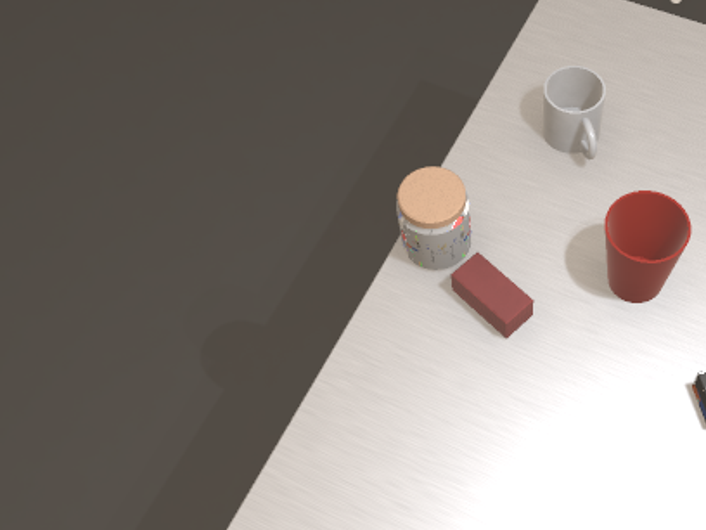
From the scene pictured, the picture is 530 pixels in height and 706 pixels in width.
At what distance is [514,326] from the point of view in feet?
3.33

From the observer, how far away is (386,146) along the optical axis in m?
2.29

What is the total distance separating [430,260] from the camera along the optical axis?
105.9cm

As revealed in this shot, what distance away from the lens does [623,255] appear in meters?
0.93

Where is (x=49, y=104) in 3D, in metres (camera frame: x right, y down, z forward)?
(-0.743, -0.396, 2.490)

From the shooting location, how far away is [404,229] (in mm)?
1035

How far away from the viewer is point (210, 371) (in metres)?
2.05

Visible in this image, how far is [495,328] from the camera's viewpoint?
1.03 metres

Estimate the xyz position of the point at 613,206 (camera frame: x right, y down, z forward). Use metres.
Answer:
(0.269, -0.060, 0.962)

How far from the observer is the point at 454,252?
1.05 metres

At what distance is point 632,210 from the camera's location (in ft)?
3.24

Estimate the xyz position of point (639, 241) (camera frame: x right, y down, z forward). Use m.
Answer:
(0.318, -0.026, 1.028)
